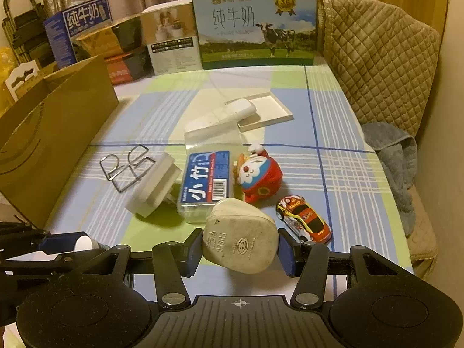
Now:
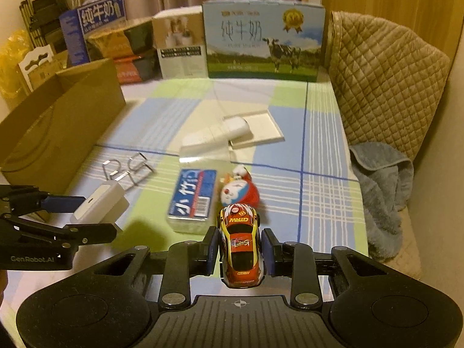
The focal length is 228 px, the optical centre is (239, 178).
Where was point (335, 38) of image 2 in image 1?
[327, 21]
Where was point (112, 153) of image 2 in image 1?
[109, 151]
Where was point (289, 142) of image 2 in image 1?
[298, 120]
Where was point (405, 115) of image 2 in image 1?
[402, 92]
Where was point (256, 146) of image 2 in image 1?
[265, 126]
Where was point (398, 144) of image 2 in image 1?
[398, 122]
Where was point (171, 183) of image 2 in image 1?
[179, 172]
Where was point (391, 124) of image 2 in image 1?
[389, 103]
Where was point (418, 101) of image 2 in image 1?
[414, 78]
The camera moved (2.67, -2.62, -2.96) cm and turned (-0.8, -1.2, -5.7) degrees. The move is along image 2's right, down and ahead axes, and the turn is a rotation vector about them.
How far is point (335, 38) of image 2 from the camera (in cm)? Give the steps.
Match in image 1: (327, 21)
Lens distortion: too large to triangulate
Depth ≈ 48.0 cm
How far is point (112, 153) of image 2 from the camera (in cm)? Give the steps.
Match in image 1: (109, 151)
Lens distortion: too large to triangulate
Depth ≈ 37.1 cm
